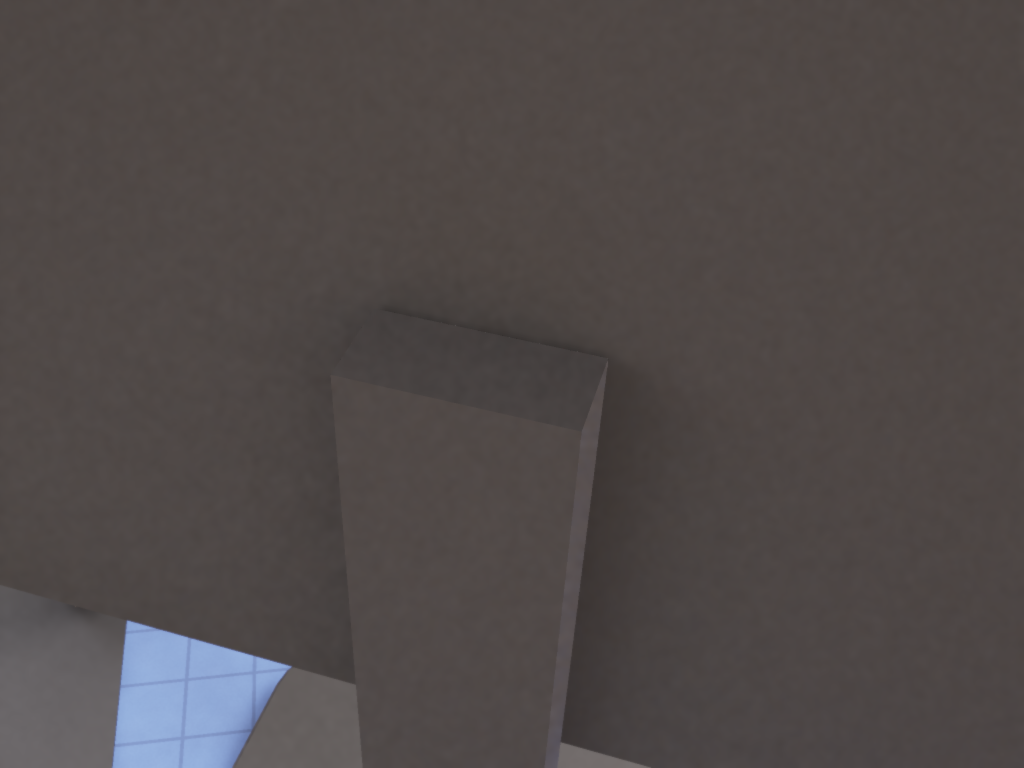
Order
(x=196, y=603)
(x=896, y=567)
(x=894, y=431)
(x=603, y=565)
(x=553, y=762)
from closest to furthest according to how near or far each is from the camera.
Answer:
(x=894, y=431), (x=896, y=567), (x=603, y=565), (x=553, y=762), (x=196, y=603)

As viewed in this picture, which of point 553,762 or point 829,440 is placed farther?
point 553,762

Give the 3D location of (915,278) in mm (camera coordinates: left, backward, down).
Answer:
(-77, -217, -20)

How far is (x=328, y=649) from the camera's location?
354mm

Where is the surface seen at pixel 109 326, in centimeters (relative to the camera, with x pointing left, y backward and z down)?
(10.3, -29.0, -1.5)

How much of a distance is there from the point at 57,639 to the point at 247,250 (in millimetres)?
332

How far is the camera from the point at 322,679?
499 millimetres

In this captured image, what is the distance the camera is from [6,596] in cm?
53.7

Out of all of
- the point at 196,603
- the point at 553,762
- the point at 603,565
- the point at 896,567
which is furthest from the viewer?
the point at 196,603

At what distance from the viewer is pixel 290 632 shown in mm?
354

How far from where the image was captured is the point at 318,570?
0.330 m

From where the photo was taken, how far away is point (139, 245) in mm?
270

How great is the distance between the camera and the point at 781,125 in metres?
0.206

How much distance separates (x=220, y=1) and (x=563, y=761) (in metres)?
0.351

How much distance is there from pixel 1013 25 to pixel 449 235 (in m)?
0.114

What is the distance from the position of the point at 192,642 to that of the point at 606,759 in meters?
0.197

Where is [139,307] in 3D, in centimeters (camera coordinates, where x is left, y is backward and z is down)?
(9.3, -28.3, -1.9)

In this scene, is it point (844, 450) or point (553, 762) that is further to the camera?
point (553, 762)

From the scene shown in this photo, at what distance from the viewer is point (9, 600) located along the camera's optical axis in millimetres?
535

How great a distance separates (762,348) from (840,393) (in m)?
0.019

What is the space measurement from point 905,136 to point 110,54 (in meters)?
0.161

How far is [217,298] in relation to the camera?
0.896 ft
